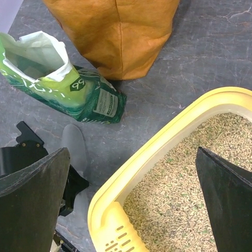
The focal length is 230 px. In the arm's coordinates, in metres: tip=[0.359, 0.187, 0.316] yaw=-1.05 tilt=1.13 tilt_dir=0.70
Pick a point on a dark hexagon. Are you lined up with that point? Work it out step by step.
Dark hexagon: at (77, 84)
Where the gripper would land if it went straight down: (191, 166)
Error right in the picture ~ -0.127 m
Error up in the picture ~ 0.112 m
Picture right, in the arm's axes = (cos(yaw), sin(yaw)) = (cos(-1.05), sin(-1.05)) = (0.498, -0.867)
Picture up, in the arm's axes = (-sin(yaw), cos(yaw)) = (0.867, 0.498)
Move = error right * picture right + error up * picture up = -0.127 * (0.498, -0.867) + 0.112 * (0.867, 0.498) = (0.034, 0.166) m
New position = tip + move = (0.359, 0.187) + (0.034, 0.166) = (0.393, 0.353) m
Distance to move = sqrt(0.034**2 + 0.166**2) = 0.169 m
Lined up (within 0.02 m)? 0.169 >= 0.02, so no
